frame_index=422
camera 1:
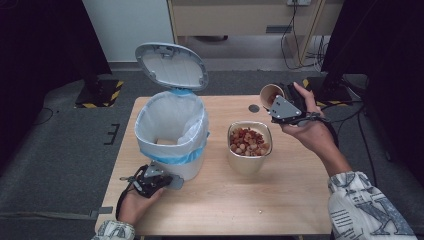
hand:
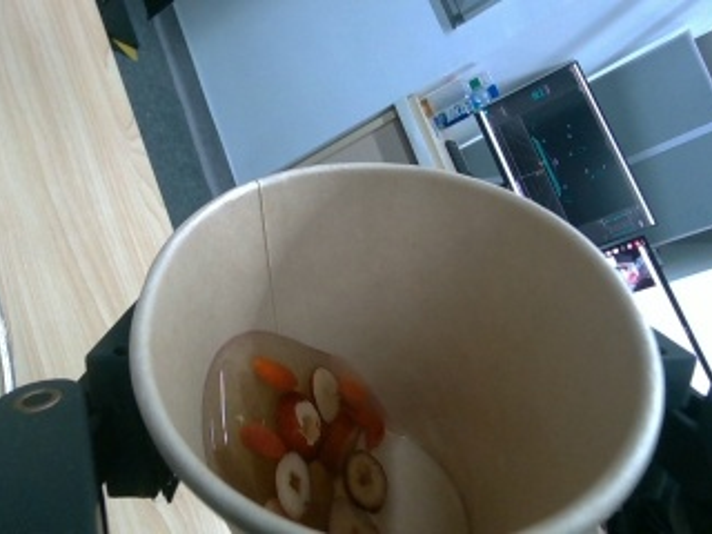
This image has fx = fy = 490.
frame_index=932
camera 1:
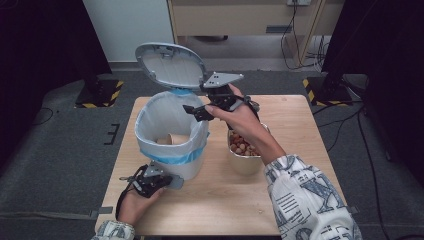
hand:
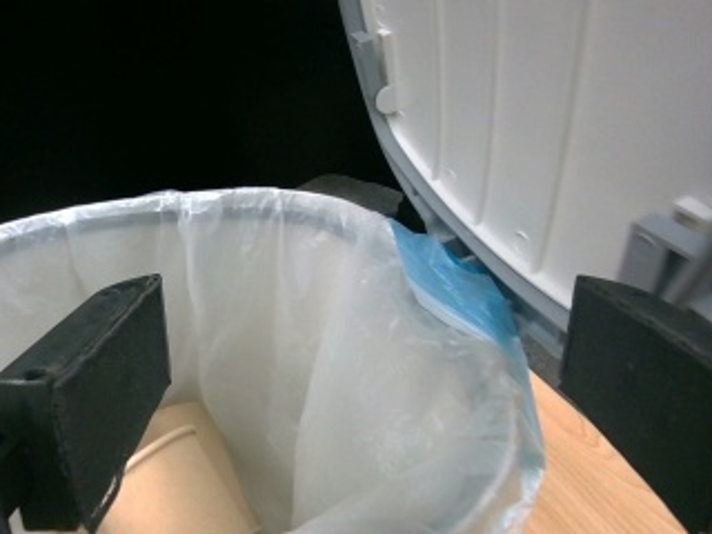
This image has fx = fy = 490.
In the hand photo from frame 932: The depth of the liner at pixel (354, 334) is 8 inches.
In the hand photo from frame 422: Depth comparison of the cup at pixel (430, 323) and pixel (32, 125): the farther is pixel (32, 125).
